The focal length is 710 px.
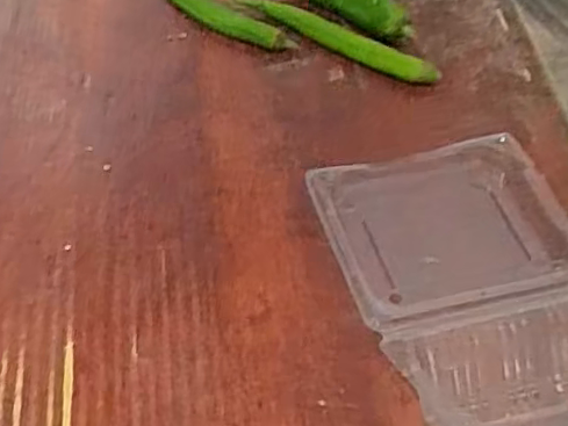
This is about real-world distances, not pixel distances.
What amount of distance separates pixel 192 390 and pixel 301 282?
9.0 cm

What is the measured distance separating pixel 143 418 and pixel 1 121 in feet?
0.777

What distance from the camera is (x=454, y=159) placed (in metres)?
0.462

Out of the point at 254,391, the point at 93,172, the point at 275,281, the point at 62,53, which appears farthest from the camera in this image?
the point at 62,53

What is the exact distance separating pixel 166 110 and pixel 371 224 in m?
0.161

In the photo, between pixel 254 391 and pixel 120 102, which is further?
pixel 120 102

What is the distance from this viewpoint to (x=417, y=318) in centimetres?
37.6

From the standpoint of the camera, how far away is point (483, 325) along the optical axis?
384 mm

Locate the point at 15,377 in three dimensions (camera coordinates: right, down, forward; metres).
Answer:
(-0.140, 0.086, 0.362)

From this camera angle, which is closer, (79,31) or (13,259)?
(13,259)

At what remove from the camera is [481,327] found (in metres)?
0.384

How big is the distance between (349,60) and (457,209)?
0.485ft

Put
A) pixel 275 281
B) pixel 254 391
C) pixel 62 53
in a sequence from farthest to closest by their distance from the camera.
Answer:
pixel 62 53 → pixel 275 281 → pixel 254 391

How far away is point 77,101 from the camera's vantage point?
485 millimetres

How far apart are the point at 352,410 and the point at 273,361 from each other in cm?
4.8

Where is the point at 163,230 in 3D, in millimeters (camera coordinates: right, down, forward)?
(-72, 10, 424)

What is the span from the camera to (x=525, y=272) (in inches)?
16.10

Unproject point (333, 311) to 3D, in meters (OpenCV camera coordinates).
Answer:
(0.027, 0.055, 0.398)

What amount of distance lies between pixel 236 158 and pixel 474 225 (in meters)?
0.153

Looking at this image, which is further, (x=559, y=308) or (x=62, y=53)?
(x=62, y=53)

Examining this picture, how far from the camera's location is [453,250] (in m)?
0.425

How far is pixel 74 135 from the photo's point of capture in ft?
1.535

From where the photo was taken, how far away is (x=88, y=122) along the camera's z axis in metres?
0.475
